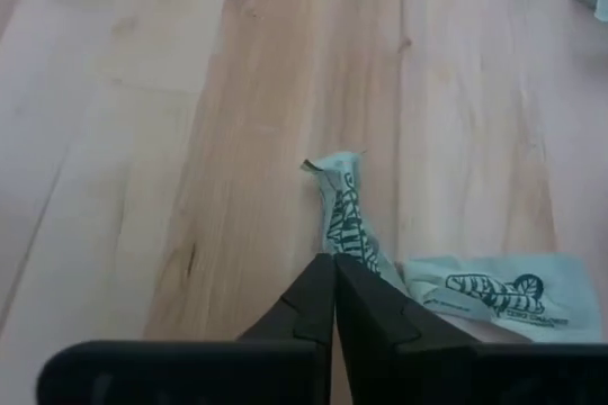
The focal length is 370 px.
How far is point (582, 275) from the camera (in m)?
0.116
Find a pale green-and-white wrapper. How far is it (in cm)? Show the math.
Pixel: (526, 293)
Edge pixels: (502, 257), (502, 326)
Size in the image = 326 − 257 = 69 px
Actual size ≈ 2.2 cm
Distance = focal length × actual size / size in the image = 370 × 2.2 / 69 = 11.8 cm
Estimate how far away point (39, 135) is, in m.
0.134
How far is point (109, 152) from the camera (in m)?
0.131
